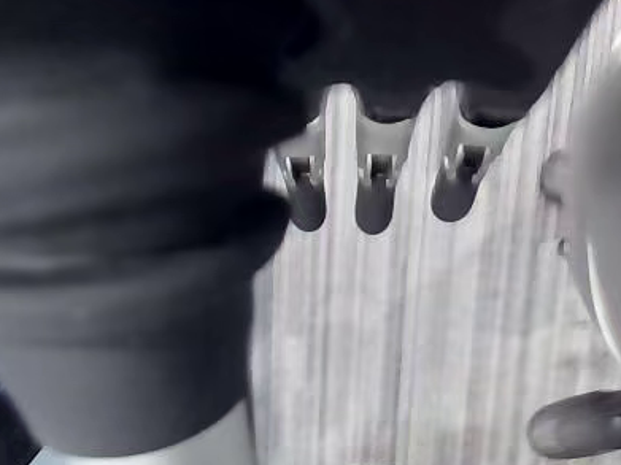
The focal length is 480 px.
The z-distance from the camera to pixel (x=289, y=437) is 25 inches.
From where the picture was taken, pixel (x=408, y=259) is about 23 inches away.
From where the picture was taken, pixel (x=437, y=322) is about 22 inches away.
